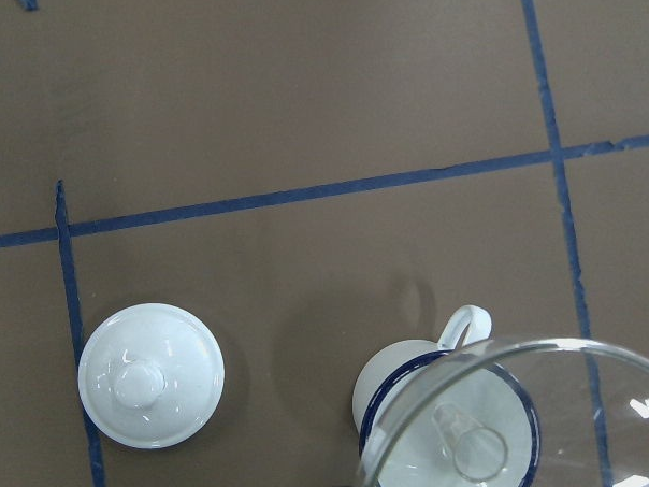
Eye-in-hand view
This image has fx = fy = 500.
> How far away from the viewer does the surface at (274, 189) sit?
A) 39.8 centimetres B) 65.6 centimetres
A)
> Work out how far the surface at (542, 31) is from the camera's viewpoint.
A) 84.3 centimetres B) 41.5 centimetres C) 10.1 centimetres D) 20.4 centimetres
B)
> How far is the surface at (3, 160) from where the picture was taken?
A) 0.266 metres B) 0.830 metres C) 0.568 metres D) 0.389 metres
D)
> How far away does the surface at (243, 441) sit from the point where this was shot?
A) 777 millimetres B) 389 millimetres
B)
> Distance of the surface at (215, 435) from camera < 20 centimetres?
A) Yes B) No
B)
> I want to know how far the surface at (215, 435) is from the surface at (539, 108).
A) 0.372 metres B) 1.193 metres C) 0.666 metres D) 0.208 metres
A)
